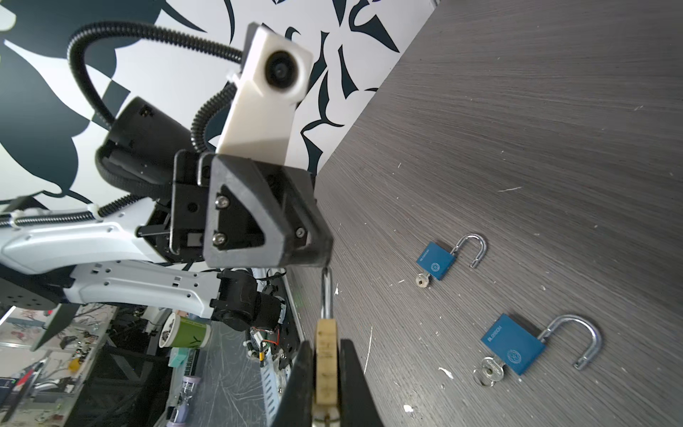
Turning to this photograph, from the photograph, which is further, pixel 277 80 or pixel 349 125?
pixel 349 125

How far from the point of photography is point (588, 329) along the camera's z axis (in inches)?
7.94

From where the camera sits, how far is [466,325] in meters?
0.266

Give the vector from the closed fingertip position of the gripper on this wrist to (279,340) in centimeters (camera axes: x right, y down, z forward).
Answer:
(-9.0, 17.5, 37.2)

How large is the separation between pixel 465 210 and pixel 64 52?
746 mm

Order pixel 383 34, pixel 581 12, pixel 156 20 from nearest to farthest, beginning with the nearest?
pixel 581 12, pixel 156 20, pixel 383 34

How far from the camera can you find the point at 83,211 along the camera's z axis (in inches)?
11.06

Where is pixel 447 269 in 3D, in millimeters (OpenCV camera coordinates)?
(153, 62, 301)

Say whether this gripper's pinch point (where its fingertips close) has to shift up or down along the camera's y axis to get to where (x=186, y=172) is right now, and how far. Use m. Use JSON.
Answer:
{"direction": "up", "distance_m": 0.077}

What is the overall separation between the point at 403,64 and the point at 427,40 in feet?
0.212

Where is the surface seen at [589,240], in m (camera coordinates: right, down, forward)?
(0.247, 0.020, 0.224)

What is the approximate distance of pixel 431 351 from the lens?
0.280m

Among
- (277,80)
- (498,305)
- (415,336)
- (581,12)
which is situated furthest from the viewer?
(581,12)

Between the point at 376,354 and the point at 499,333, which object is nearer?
the point at 499,333

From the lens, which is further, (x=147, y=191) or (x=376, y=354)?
(x=376, y=354)

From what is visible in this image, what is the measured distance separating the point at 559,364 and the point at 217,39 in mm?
722

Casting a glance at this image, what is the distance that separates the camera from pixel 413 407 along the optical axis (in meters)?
0.270

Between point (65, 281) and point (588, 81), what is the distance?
706 mm

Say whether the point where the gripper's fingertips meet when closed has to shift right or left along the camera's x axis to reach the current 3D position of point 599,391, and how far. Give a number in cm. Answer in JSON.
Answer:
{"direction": "right", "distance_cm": 21.4}

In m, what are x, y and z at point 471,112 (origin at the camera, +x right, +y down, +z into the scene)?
(0.232, -0.154, 0.380)

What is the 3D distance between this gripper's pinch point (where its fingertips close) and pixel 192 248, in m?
0.121

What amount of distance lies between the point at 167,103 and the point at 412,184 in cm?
55.3

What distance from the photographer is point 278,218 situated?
10.8 cm

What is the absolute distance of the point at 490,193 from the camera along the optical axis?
30.6 cm

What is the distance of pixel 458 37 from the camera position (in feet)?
1.578

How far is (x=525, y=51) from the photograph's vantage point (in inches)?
14.06

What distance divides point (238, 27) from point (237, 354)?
2.279ft
